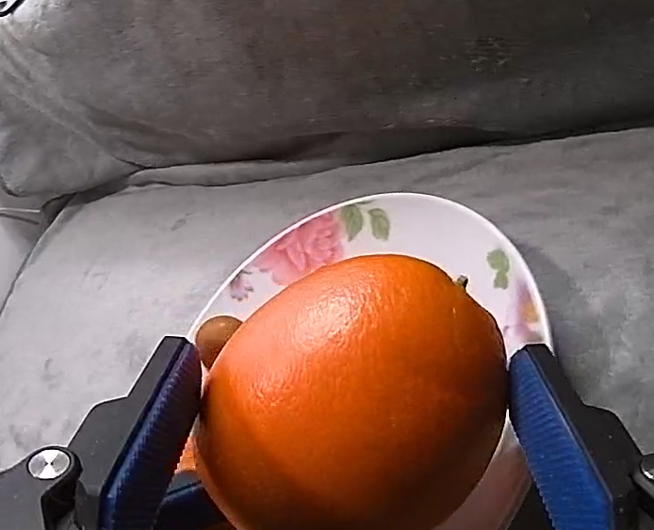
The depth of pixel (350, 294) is 0.111m.
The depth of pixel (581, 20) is 0.189m.
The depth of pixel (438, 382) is 0.103m.
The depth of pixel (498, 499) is 0.147m.
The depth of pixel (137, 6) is 0.268m.
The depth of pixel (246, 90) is 0.294m.
